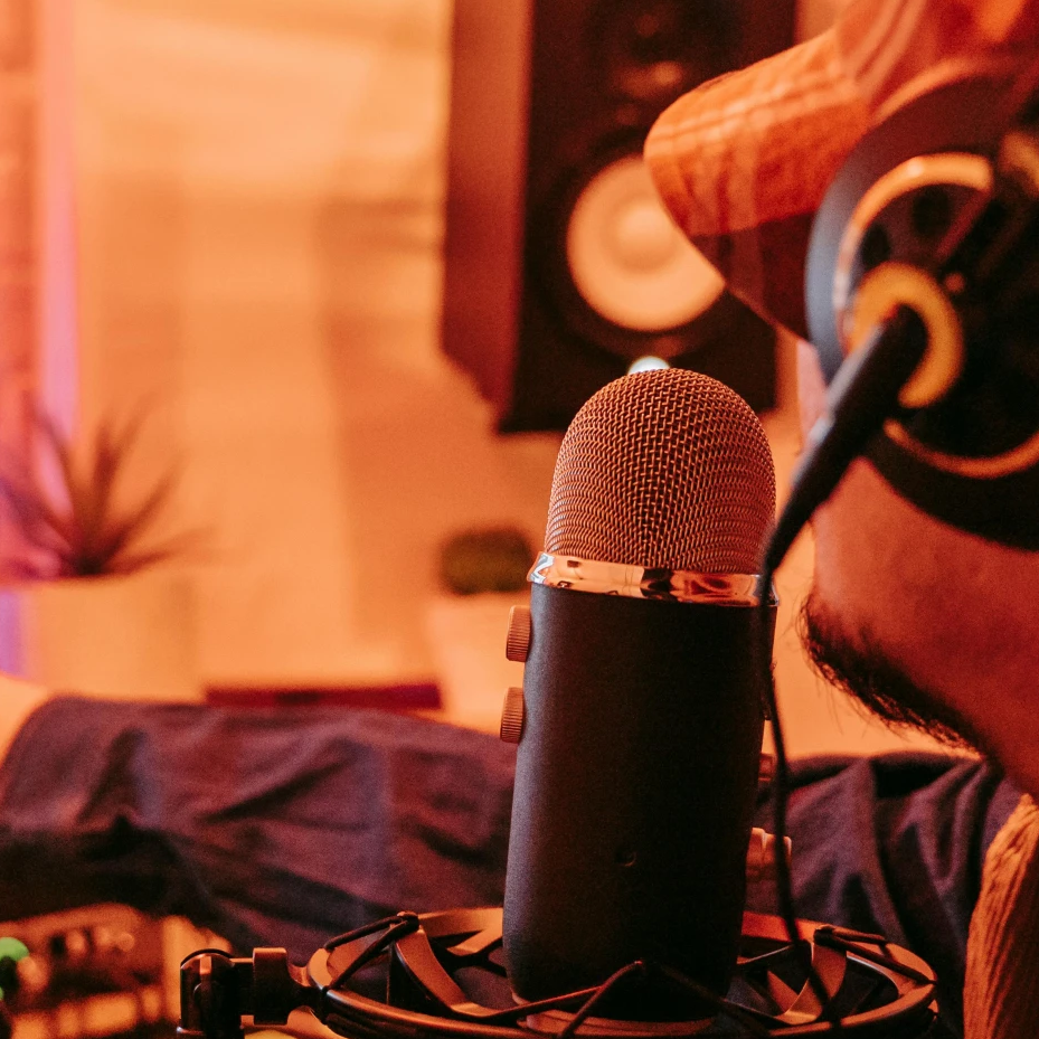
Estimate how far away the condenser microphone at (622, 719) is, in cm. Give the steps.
Opposite edges: (639, 372), (606, 980)
Actual size across the view ≈ 18.9 cm
Size in the image = sqrt((639 - 606)^2 + (980 - 372)^2) = 609 px
Focal length ≈ 1830 px
Distance from the camera = focal length * actual size / size in the image = 1830 * 18.9 / 609 = 56.8 cm
